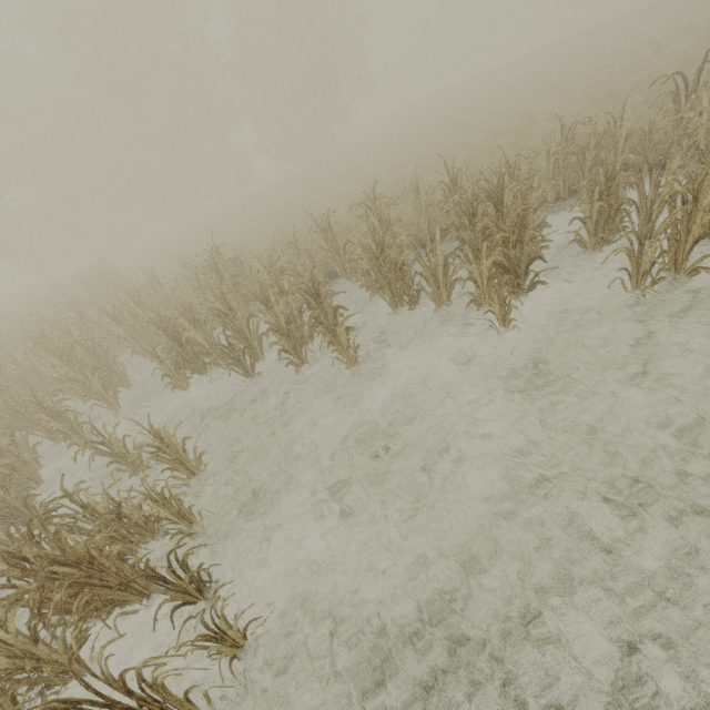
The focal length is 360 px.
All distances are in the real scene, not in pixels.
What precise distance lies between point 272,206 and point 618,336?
20.4m

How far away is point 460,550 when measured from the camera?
374 cm

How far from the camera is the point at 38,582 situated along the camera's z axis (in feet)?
10.8

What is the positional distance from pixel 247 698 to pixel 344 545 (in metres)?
1.59

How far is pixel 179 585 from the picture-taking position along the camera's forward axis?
3.59 meters

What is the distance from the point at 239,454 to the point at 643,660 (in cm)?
528

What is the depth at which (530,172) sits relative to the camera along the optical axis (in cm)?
617

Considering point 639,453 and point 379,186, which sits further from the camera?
point 379,186

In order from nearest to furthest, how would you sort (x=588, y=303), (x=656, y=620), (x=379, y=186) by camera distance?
(x=656, y=620), (x=588, y=303), (x=379, y=186)

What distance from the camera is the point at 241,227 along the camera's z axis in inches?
782

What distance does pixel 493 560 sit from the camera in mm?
3562

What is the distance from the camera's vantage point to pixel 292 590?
4016 millimetres

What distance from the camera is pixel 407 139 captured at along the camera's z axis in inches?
944

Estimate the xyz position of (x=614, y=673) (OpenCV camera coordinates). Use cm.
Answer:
(196, 241, 269)

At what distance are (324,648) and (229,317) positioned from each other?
542cm

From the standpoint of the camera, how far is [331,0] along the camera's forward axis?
30641 millimetres

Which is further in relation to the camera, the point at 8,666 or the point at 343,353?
the point at 343,353

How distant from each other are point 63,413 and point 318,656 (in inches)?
252

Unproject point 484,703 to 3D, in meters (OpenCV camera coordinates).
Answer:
(1.02, 2.77, 2.81)

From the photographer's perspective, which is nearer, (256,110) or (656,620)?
(656,620)

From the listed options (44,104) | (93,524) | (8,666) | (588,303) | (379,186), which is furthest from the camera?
(44,104)

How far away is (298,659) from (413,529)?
168cm
